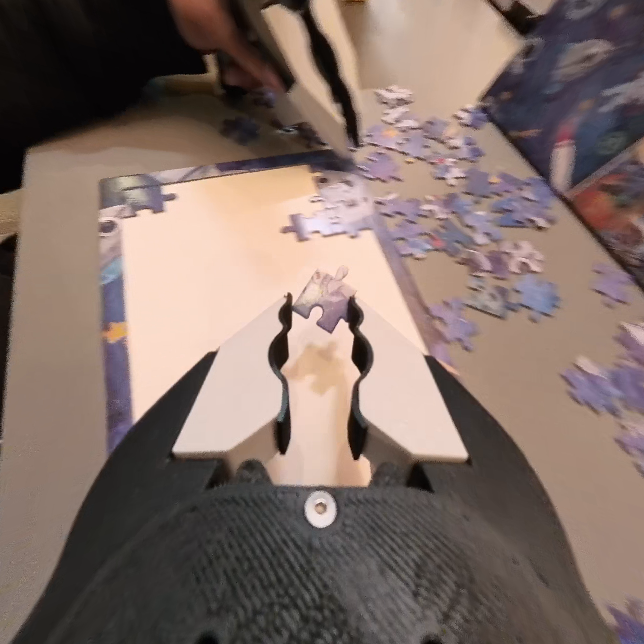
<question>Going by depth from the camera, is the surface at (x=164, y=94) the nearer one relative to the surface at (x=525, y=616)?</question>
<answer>No</answer>
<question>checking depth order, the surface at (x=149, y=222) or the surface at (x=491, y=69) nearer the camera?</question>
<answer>surface at (x=149, y=222)</answer>
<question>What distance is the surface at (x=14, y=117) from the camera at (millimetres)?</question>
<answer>212</answer>
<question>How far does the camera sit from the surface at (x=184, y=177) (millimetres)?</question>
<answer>226</answer>
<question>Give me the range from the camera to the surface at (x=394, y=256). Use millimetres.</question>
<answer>217</answer>
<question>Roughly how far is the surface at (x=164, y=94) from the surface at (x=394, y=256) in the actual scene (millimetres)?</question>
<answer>275</answer>
